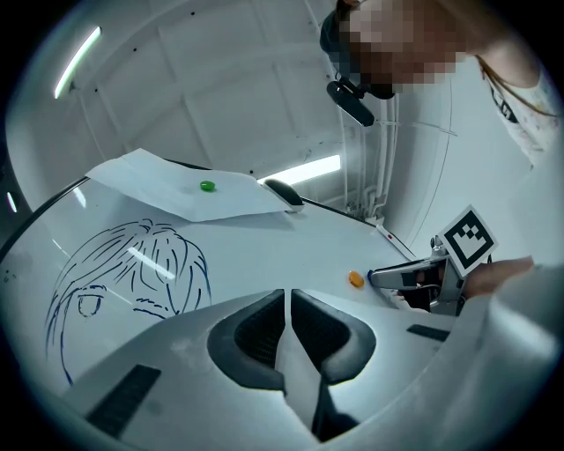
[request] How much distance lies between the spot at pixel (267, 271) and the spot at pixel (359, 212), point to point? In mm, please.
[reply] About 2964 millimeters.
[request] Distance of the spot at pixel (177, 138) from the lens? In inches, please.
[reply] The camera is 63.4 inches from the spot at pixel (177, 138).
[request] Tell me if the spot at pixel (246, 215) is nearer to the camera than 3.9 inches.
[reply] no
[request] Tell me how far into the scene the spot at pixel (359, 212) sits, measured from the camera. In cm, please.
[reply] It's roughly 261.6 centimeters from the lens.
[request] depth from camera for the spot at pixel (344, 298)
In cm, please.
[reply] 15.6 centimeters, roughly.
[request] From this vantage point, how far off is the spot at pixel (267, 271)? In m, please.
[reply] Its depth is about 0.147 meters.
